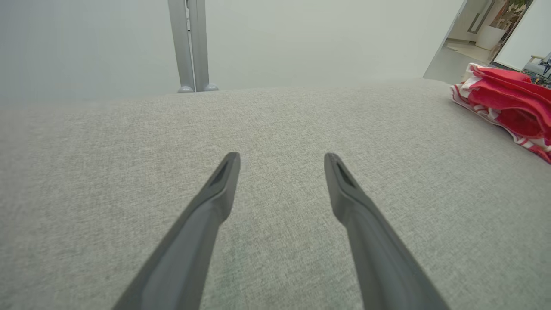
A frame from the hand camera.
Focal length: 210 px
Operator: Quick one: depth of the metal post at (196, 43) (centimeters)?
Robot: 50.9cm.
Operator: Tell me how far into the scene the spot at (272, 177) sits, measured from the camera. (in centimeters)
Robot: 17.1cm.
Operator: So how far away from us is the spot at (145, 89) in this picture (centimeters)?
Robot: 52.4cm.
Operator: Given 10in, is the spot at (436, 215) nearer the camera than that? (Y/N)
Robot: Y.
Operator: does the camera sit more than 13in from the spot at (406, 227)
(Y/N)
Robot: N.
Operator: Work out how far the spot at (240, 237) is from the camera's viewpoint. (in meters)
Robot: 0.129m.
